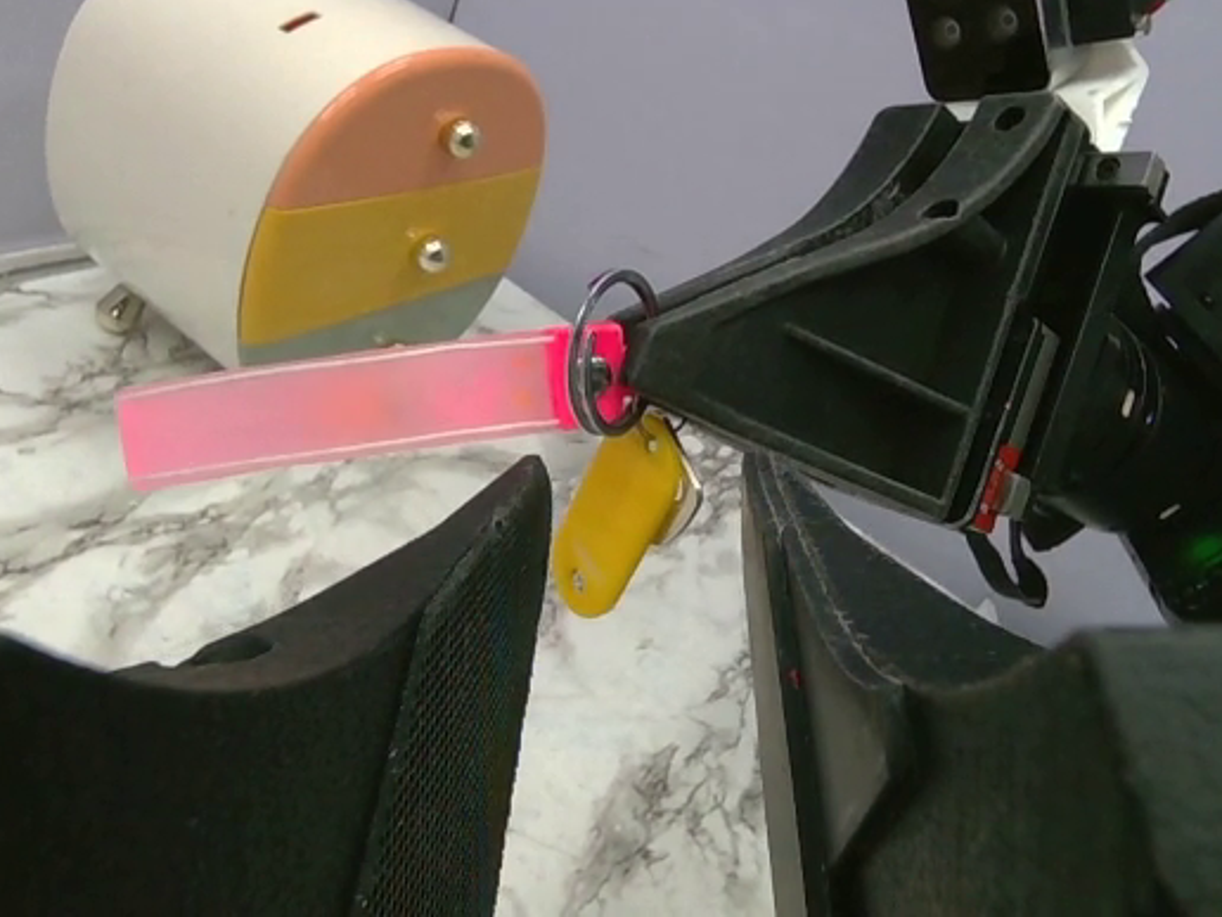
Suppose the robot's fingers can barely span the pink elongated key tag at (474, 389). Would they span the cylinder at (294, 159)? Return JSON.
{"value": "no"}
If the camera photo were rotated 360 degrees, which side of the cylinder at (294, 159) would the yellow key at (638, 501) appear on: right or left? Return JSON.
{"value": "right"}
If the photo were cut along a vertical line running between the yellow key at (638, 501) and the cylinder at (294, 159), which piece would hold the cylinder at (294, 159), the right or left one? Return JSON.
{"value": "left"}
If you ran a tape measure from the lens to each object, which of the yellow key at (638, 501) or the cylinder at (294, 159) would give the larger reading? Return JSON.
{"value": "the cylinder"}
